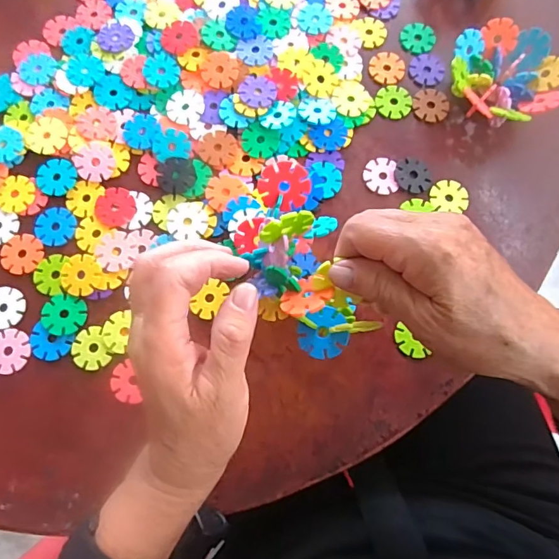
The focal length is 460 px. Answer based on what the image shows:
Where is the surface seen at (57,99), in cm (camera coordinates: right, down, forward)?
(-18.8, -15.3, 37.9)

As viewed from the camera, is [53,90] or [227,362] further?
[53,90]

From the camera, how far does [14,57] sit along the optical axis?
39.0 cm

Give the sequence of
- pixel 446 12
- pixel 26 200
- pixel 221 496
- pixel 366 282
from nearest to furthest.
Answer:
1. pixel 366 282
2. pixel 221 496
3. pixel 26 200
4. pixel 446 12

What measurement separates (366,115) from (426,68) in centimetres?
7.4

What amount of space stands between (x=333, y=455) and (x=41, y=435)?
0.206 metres

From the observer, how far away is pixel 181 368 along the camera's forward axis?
222mm

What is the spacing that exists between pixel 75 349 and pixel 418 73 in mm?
365

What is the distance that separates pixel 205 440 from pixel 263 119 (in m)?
0.255

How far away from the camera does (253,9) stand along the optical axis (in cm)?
39.2

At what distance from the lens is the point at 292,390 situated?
0.338 metres

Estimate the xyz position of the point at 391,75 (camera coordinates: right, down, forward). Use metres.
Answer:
(0.099, -0.181, 0.395)

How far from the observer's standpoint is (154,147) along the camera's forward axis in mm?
371

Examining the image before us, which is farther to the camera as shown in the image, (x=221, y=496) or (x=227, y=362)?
(x=221, y=496)

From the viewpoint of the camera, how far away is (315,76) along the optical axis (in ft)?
1.260

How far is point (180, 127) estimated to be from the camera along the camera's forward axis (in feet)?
1.237

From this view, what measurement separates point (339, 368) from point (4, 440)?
24.4 centimetres

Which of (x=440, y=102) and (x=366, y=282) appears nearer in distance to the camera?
(x=366, y=282)

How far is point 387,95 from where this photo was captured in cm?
39.1

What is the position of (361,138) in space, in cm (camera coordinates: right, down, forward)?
(7.0, -12.1, 38.4)

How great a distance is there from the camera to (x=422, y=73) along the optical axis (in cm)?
39.6

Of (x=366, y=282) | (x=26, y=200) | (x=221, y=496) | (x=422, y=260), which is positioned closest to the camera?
(x=422, y=260)

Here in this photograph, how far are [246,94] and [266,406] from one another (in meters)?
0.251
